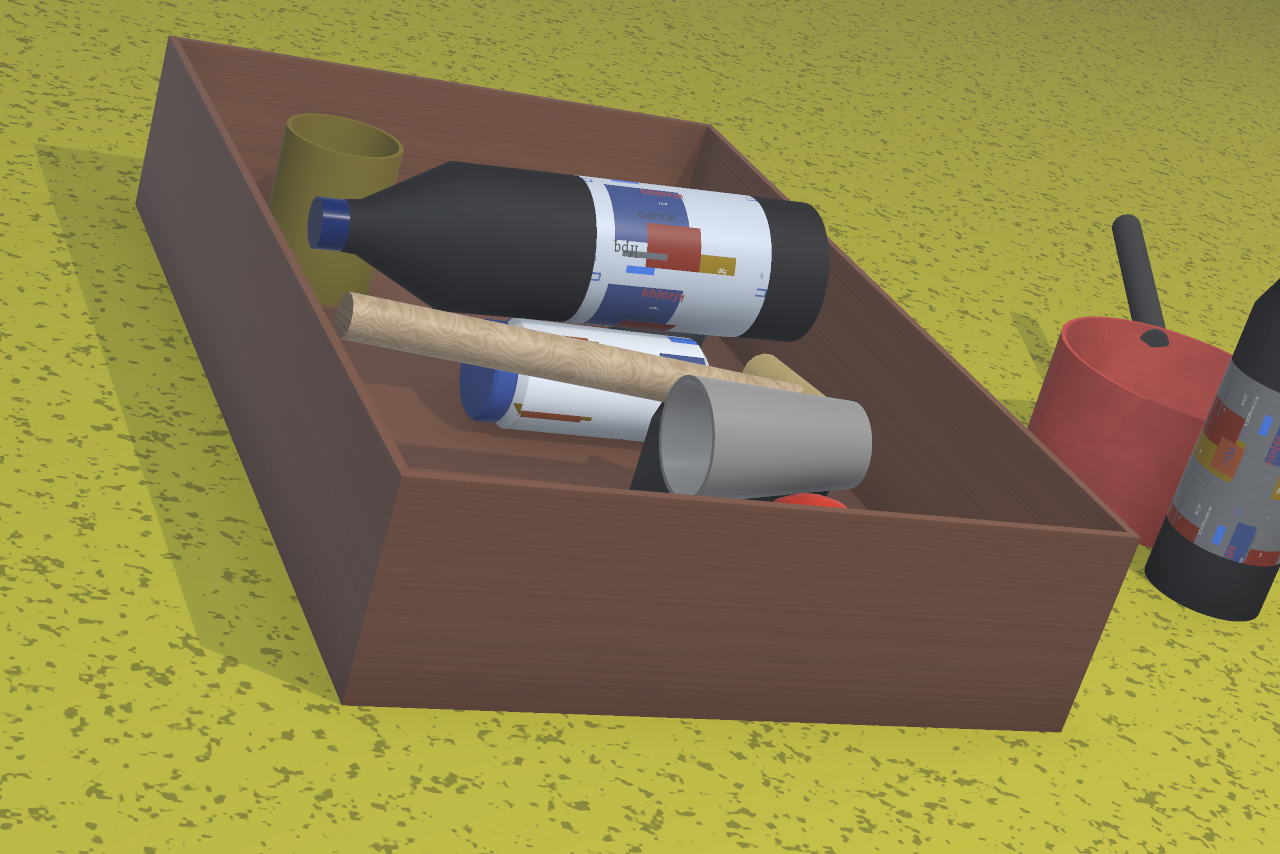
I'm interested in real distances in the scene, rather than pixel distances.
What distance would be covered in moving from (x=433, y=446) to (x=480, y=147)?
353mm

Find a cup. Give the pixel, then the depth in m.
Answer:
(759, 440), 1.163 m

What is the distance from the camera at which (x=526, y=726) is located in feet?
3.455

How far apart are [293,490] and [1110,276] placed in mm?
1081

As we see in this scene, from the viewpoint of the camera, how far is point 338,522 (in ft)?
3.458

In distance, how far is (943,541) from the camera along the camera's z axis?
1104 millimetres

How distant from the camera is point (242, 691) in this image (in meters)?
1.013

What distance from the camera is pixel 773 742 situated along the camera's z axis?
110.3 centimetres

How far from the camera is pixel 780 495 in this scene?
1242mm

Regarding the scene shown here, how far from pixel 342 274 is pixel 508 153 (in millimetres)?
205

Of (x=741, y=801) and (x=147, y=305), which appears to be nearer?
(x=741, y=801)

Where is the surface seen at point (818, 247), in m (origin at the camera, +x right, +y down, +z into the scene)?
(0.109, -0.109, 1.368)

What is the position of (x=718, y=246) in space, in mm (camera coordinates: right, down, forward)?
(47, -107, 1338)

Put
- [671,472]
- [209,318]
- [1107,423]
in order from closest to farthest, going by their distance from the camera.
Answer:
[671,472], [209,318], [1107,423]

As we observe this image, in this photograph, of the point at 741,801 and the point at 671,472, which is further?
the point at 671,472

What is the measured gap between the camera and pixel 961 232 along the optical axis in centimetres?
200.7

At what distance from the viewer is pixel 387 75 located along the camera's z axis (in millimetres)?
1530

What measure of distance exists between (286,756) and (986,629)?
1.217 ft
